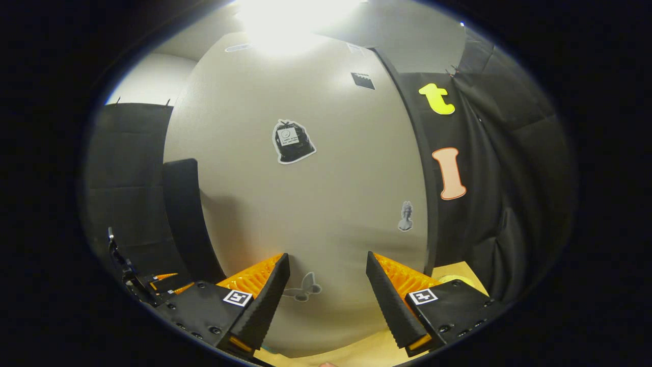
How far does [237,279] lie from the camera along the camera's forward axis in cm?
8.4

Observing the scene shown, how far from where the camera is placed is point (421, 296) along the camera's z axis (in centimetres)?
5.6
